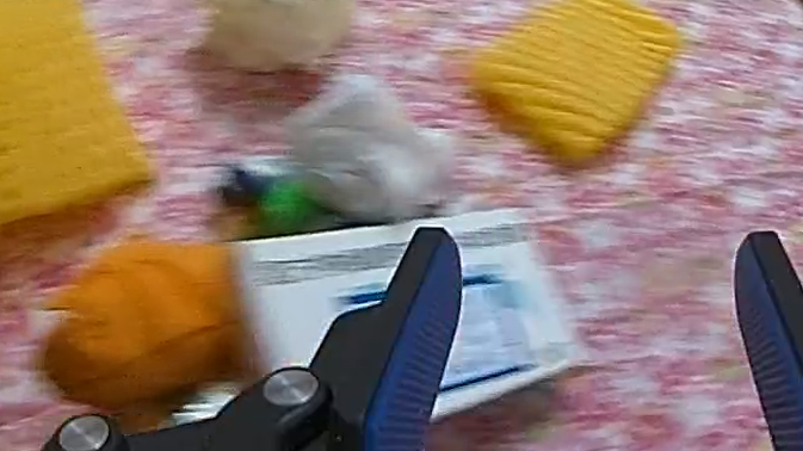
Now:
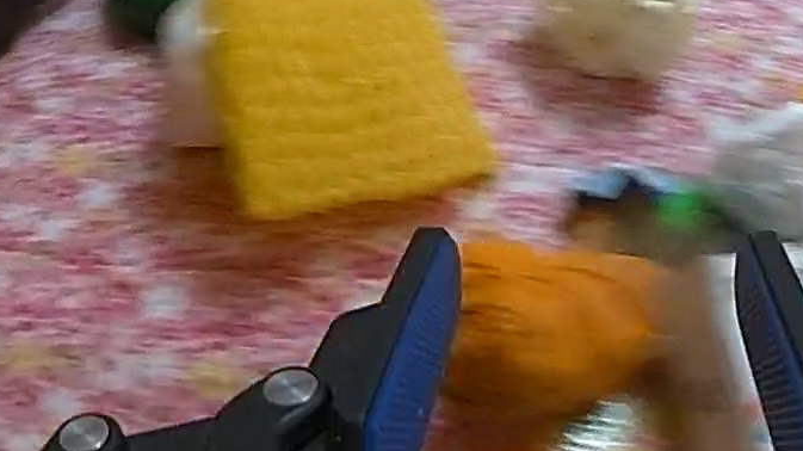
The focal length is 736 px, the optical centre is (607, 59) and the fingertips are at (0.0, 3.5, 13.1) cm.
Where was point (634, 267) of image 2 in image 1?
[204, 255]
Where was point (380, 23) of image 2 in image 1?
[35, 51]
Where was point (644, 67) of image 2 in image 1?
[295, 57]
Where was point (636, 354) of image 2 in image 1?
[198, 339]
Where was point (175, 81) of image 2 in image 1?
out of view
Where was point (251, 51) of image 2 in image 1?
out of view
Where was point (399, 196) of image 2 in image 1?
[56, 208]
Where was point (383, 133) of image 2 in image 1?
[34, 153]
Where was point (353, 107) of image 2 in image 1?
[8, 132]
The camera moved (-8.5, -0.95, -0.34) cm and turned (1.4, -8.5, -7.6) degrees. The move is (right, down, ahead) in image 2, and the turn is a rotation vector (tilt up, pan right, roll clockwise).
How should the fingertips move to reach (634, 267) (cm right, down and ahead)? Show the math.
Match in image 1: (204, 255)
Lens distortion: too large to triangulate
Estimated depth ≈ 16.8 cm
Right of the camera ≈ 0.6 cm
Down from the camera ≈ 4.9 cm
Offset = (right, down, depth) - fingertips = (0.6, 4.9, 16.8) - (0.0, 3.5, 13.1) = (0.6, 1.4, 3.7) cm
Would the fingertips close on that exact spot? no
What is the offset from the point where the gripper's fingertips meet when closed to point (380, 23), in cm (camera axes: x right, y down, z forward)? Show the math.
Match in image 1: (35, 51)
Lens distortion: too large to triangulate
Estimated depth ≈ 20.8 cm
Right of the camera ≈ -6.6 cm
Down from the camera ≈ -1.0 cm
Offset = (right, down, depth) - fingertips = (-6.6, -1.0, 20.8) - (0.0, 3.5, 13.1) = (-6.6, -4.5, 7.7) cm
Would the fingertips close on that exact spot? no
